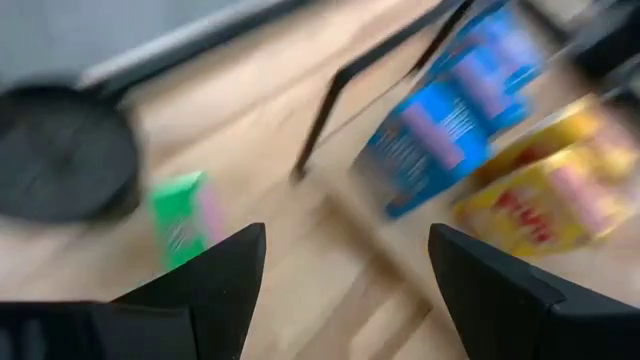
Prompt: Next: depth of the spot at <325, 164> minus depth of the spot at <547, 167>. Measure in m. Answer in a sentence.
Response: Measured from the camera, the spot at <325, 164> sits behind the spot at <547, 167> by 0.091 metres.

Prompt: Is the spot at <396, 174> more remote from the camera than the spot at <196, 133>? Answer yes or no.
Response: no

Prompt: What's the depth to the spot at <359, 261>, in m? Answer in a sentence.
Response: The estimated depth of the spot at <359, 261> from the camera is 0.360 metres.

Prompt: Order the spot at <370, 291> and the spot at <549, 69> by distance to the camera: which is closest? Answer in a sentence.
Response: Between the spot at <549, 69> and the spot at <370, 291>, the nearer to the camera turns out to be the spot at <370, 291>.

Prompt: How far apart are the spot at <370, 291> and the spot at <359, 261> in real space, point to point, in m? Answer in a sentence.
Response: The distance from the spot at <370, 291> to the spot at <359, 261> is 0.034 metres.

